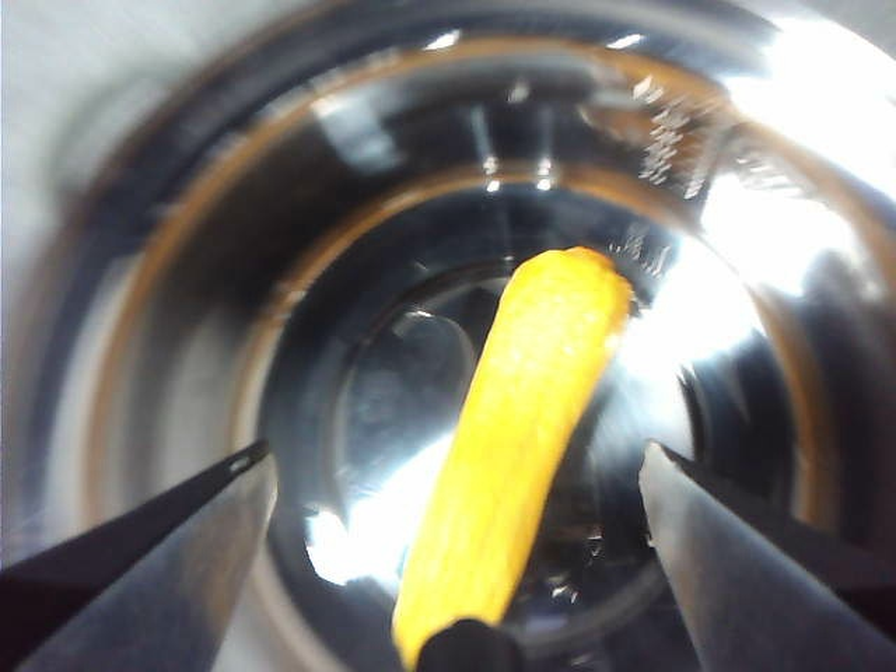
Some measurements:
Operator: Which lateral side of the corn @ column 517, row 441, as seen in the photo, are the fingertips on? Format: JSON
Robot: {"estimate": "left"}
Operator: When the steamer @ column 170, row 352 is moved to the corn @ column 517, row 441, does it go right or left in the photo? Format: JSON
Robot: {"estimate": "right"}
